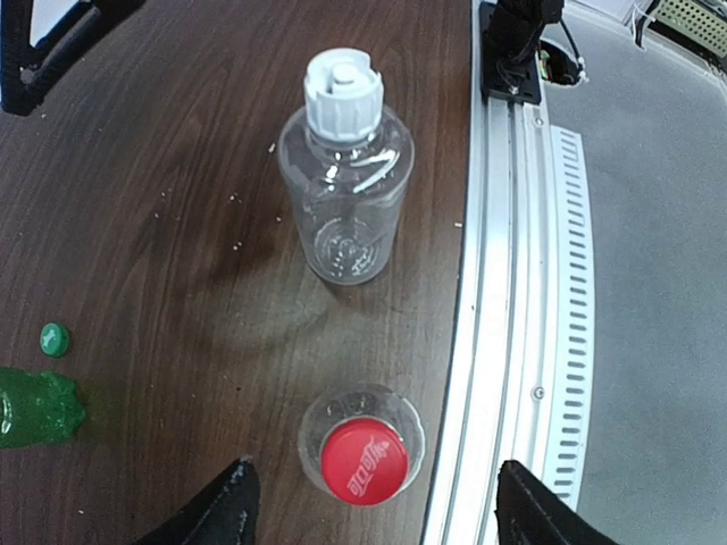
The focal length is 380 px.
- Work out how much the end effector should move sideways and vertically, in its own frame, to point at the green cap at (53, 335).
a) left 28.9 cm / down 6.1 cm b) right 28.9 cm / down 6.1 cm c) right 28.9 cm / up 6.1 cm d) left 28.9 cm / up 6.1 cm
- a
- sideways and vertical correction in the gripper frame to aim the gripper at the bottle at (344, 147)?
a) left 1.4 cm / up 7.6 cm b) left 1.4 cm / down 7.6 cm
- a
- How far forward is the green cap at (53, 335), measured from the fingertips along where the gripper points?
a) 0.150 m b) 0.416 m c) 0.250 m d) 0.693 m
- a
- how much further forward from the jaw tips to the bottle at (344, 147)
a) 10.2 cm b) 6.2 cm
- a
